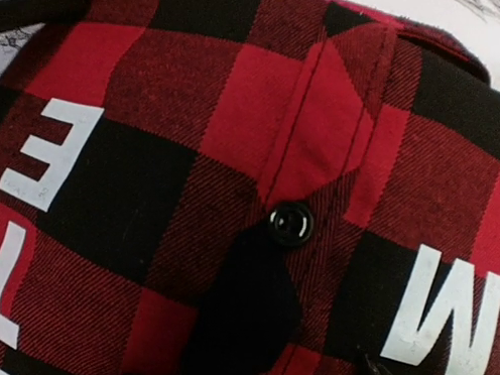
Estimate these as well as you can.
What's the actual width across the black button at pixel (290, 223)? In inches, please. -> 0.4 in wide.
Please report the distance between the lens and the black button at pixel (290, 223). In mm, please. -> It's roughly 88 mm from the lens.
